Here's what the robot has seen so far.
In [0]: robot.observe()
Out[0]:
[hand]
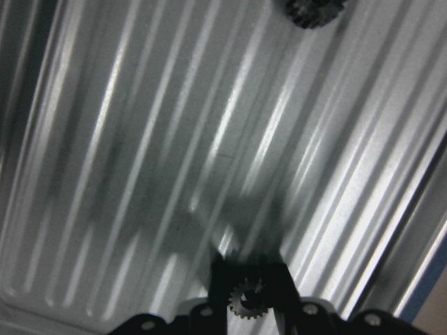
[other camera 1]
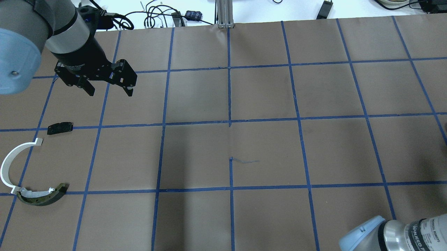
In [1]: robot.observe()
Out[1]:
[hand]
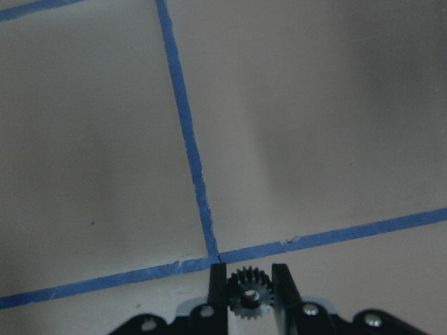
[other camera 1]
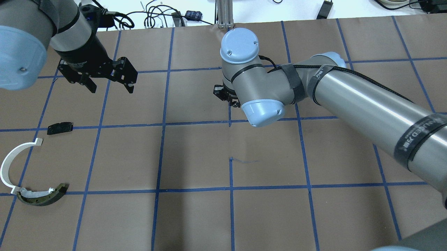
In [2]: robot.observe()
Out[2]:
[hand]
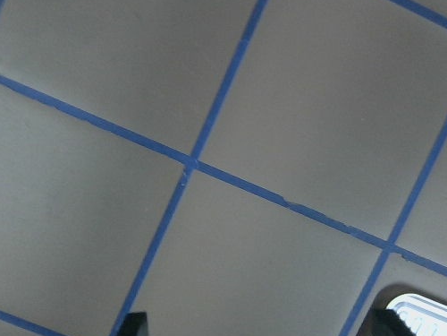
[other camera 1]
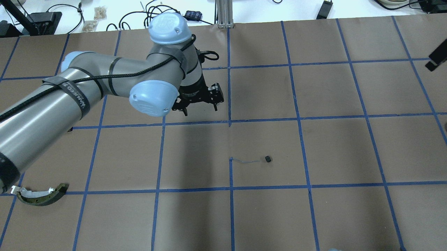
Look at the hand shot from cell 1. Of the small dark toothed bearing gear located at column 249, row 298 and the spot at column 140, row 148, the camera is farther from the spot at column 140, row 148.
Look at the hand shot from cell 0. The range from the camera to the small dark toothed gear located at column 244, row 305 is 15 cm.
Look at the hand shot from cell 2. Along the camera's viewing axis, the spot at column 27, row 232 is 45 cm out.
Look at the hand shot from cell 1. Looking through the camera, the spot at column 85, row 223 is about 27 cm away.
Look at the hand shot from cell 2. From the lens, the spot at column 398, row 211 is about 45 cm away.
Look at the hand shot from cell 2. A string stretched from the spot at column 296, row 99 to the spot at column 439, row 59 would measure 16 cm.
